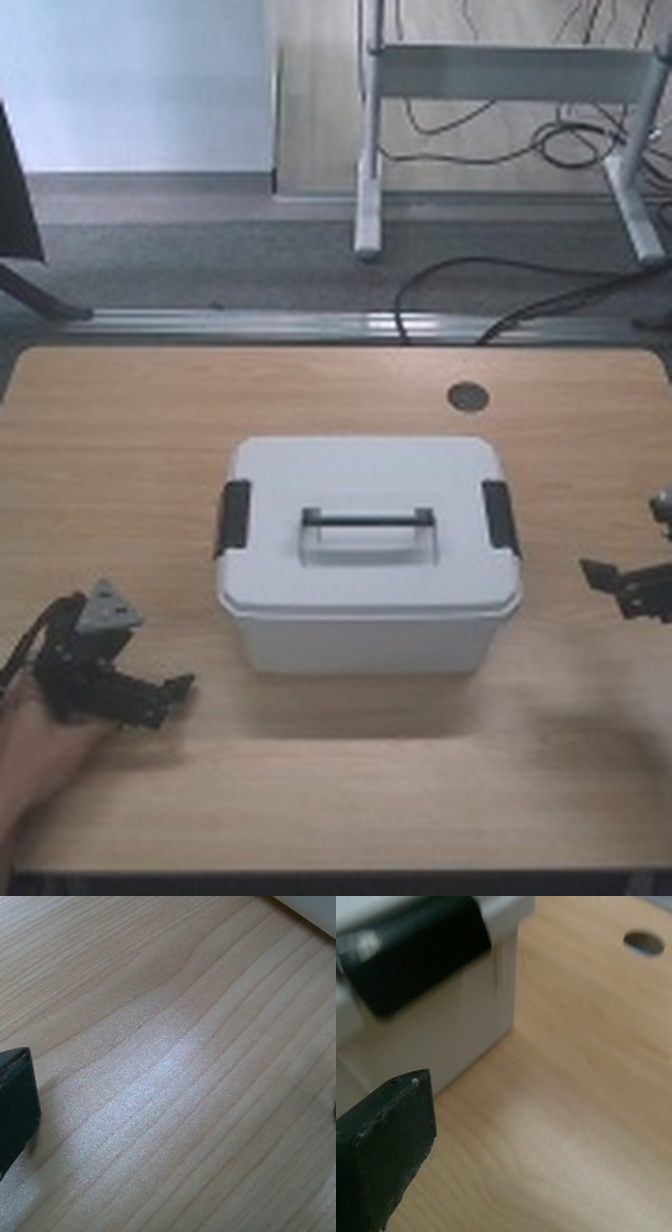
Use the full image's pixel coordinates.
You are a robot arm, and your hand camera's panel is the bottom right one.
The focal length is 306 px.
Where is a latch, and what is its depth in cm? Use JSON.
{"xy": [412, 954], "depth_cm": 12.7}
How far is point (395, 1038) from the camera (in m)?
0.163
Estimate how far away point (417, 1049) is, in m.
0.184
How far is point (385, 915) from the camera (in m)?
0.121
